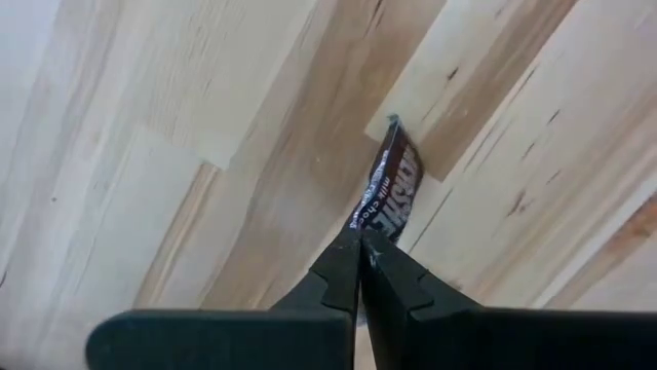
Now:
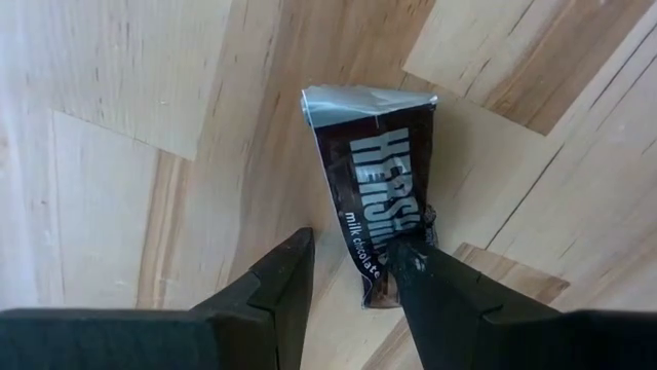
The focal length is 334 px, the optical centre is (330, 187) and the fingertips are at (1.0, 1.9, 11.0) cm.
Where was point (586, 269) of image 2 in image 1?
[472, 278]
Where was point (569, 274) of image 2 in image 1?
[463, 279]
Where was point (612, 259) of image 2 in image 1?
[484, 271]
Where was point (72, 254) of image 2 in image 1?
[109, 230]
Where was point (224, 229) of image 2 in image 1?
[231, 221]
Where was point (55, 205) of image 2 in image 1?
[114, 188]
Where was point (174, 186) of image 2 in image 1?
[205, 188]
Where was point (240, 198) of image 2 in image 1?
[249, 203]
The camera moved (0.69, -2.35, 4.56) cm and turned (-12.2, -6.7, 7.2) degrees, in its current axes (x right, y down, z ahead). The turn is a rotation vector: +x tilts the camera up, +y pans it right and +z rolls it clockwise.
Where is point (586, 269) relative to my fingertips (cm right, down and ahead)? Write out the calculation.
Match in image 1: (472, 278)
Lens distortion: small
Without the rotation = (472, 278) rotated by (12.2, 6.7, -7.2) degrees = (522, 187)
Parallax in y = 187 - 269 = -82 px
Pixels from centre = 187 - 187 = 0 px
Depth = (focal length * move down - pixels from centre * move ahead) / parallax = (334 * (-2.35) - 0 * 4.56) / (-82) = (-784.9 - 0) / (-82) = -784.9 / (-82) = 9.6 cm
Right of the camera ≈ 7.5 cm
Down from the camera ≈ 2.4 cm
Offset = (right, down, depth) - fingertips = (7.5, 2.4, 9.6) - (1.0, 1.9, 11.0) = (6.5, 0.5, -1.4) cm
Would the fingertips close on that exact spot? no
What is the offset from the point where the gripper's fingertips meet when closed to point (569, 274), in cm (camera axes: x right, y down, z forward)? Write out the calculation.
Match in image 1: (463, 279)
Lens distortion: small
Without the rotation = (463, 279) rotated by (12.2, 6.7, -7.2) degrees = (512, 189)
Parallax in y = 189 - 274 = -85 px
Pixels from centre = 189 - 187 = 2 px
Depth = (focal length * move down - pixels from centre * move ahead) / parallax = (334 * (-2.35) - 2 * 4.56) / (-85) = (-784.9 - 9.12) / (-85) = -794.02 / (-85) = 9.3 cm
Right of the camera = (x - centre x) * depth / focal length = (569 - 330) * 9.3 / 334 = 6.7 cm
Down from the camera = (y - centre y) * depth / focal length = (274 - 187) * 9.3 / 334 = 2.4 cm
Offset = (right, down, depth) - fingertips = (6.7, 2.4, 9.3) - (1.0, 1.9, 11.0) = (5.7, 0.5, -1.7) cm
Would the fingertips close on that exact spot? no
